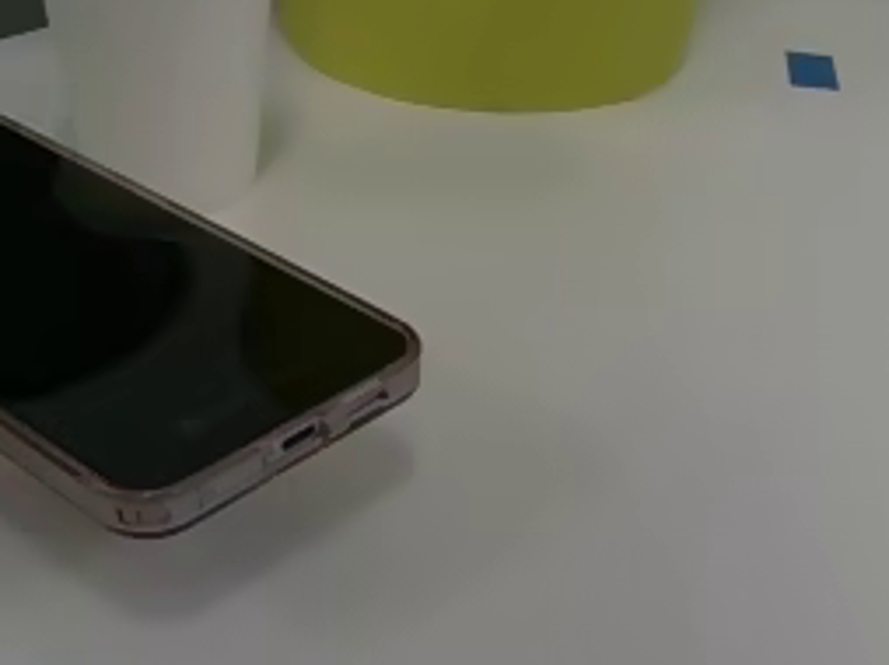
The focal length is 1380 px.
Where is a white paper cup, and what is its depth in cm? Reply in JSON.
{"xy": [155, 8], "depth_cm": 35.6}
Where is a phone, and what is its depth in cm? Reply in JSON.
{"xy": [145, 365], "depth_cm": 27.2}
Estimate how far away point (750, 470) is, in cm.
32.4
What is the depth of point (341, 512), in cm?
30.1
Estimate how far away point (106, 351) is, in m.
0.275
